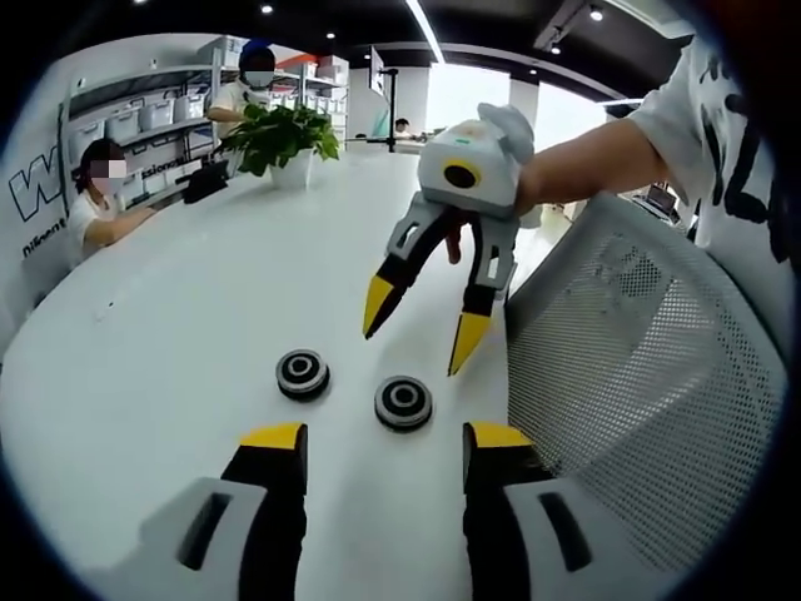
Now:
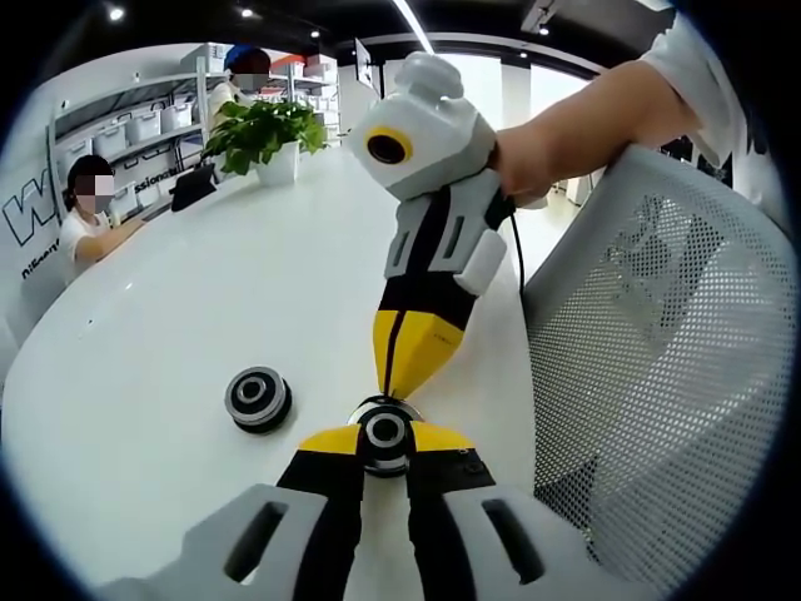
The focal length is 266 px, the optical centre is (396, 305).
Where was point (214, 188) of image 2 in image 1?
[225, 184]
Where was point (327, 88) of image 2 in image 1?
[337, 90]
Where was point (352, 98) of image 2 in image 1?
[361, 103]
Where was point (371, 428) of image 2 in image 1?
[393, 393]
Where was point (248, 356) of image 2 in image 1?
[287, 342]
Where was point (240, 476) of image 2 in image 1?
hidden
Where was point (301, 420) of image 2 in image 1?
[336, 390]
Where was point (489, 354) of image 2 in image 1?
[476, 350]
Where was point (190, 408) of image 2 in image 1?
[236, 383]
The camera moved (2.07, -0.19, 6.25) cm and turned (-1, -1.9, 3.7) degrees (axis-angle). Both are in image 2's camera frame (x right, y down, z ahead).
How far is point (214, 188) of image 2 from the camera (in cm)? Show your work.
Match in image 1: (225, 184)
Lens distortion: too large to triangulate
Depth by eye: about 82.6 cm
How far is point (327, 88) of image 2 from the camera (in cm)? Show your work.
Match in image 1: (337, 90)
Lens distortion: too large to triangulate
Depth by eye: about 323.6 cm
